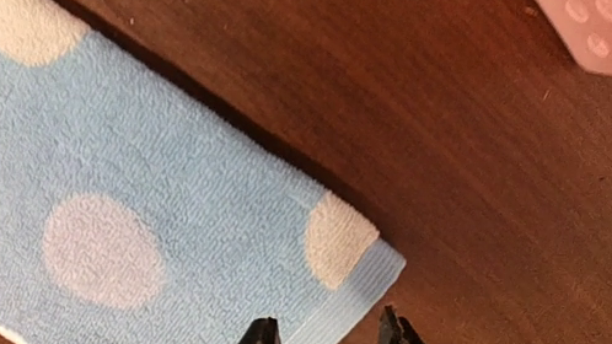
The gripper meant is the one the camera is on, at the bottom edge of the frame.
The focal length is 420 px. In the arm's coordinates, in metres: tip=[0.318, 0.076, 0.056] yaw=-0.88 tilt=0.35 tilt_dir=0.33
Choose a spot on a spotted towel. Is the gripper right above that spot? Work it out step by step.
Spotted towel: at (106, 224)
Spot straight below the gripper: (315, 271)
Error right in the image ~ -0.071 m
Error up in the image ~ 0.016 m
Image right, in the arm's axes = (cos(yaw), sin(yaw)) = (cos(-0.88), sin(-0.88)) = (0.637, -0.771)
Image up, in the arm's axes = (-sin(yaw), cos(yaw)) = (0.771, 0.637)
Move = error right * image right + error up * image up = -0.071 * (0.637, -0.771) + 0.016 * (0.771, 0.637) = (-0.033, 0.065) m
Goal = tip + move = (0.318, 0.076) + (-0.033, 0.065) = (0.285, 0.141) m
Length of the move = sqrt((-0.033)**2 + 0.065**2) = 0.073 m
Lined up (within 0.02 m)? 0.073 >= 0.02, so no
